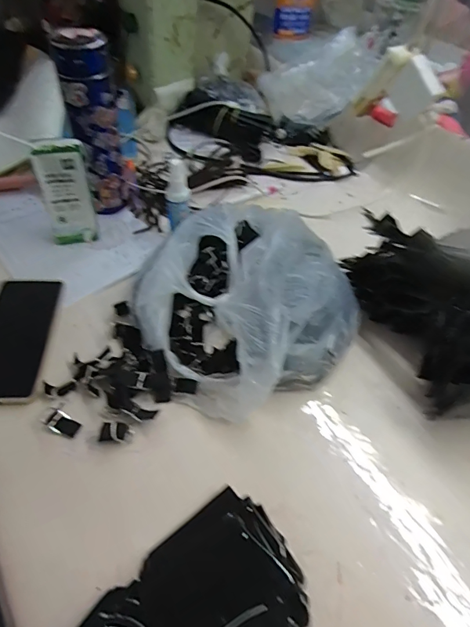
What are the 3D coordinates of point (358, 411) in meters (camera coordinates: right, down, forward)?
(0.131, 0.103, 0.444)

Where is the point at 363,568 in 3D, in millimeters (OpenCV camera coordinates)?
(106, 210, 347)

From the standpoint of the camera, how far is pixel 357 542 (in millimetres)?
359

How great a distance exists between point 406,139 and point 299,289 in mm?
385

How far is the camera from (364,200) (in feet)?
2.23

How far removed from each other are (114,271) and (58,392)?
7.23 inches

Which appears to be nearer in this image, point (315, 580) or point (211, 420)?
point (315, 580)

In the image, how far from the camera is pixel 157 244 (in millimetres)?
542

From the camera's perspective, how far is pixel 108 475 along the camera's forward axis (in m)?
0.39

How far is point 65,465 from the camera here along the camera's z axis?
1.264ft

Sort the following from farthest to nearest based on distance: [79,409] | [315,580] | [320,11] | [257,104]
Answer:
[320,11]
[257,104]
[79,409]
[315,580]

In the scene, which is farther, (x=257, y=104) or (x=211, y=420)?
(x=257, y=104)

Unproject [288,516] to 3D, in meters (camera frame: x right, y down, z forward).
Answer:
(0.047, 0.178, 0.369)

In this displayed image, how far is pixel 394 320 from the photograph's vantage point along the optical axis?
48.9 cm

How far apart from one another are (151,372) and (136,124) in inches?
21.68

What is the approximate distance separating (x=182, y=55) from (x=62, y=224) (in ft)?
1.40

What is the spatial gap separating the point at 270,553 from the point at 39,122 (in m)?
0.80

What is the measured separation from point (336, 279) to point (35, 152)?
36.7cm

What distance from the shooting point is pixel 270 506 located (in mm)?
375

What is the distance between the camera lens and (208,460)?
39.4 cm

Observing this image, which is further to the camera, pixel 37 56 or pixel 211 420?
pixel 37 56

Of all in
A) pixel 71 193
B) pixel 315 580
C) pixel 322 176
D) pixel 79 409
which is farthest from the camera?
pixel 322 176

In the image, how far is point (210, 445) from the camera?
0.40m
